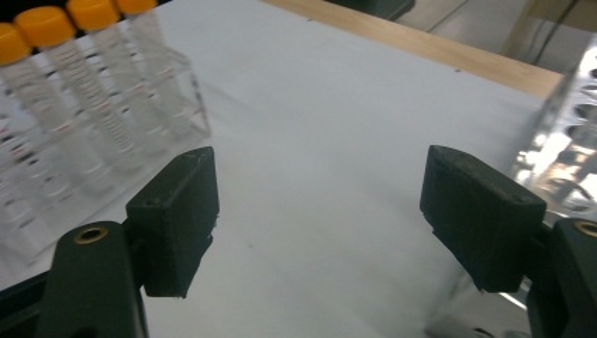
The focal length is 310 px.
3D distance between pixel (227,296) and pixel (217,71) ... 24.1 cm
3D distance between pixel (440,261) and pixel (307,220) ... 8.8 cm
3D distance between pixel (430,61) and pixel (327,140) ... 17.3 cm
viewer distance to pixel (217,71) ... 33.2 cm
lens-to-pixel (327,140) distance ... 26.3 cm
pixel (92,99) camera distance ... 18.4 cm
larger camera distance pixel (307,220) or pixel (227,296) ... pixel (307,220)
